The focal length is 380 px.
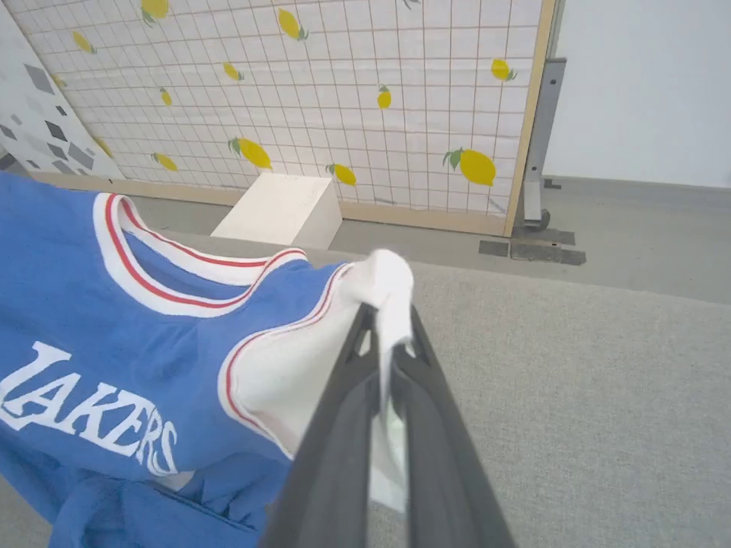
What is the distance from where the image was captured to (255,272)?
0.910 ft

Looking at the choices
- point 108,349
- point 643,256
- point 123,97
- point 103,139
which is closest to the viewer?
point 108,349

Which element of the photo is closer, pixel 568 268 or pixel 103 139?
pixel 568 268

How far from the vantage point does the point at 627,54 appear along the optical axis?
735 mm

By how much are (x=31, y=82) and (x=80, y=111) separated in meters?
0.150

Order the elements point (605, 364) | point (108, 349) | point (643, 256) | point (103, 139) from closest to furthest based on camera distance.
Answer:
point (108, 349) < point (605, 364) < point (643, 256) < point (103, 139)

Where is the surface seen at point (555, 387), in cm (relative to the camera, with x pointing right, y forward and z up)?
(16.9, 32.7, -10.1)

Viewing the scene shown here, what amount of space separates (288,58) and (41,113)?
93.8cm

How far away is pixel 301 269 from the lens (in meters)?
0.236

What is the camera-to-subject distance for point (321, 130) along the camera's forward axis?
0.897m

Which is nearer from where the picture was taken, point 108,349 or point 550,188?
point 108,349

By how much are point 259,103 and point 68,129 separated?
2.445ft

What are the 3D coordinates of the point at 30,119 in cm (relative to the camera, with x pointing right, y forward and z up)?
(-109.1, 120.4, 50.5)

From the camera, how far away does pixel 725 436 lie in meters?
0.284

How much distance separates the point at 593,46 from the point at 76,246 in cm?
94.0

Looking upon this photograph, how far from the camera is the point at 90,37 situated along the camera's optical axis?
899 mm

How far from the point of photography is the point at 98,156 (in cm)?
124.3

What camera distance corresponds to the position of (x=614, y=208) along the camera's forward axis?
0.959 m

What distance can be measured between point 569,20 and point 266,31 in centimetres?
61.2

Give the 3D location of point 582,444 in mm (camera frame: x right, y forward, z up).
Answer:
(175, 294, -137)

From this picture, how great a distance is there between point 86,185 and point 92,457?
4.953 feet

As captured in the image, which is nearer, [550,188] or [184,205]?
[550,188]

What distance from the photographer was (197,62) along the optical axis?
0.862 meters
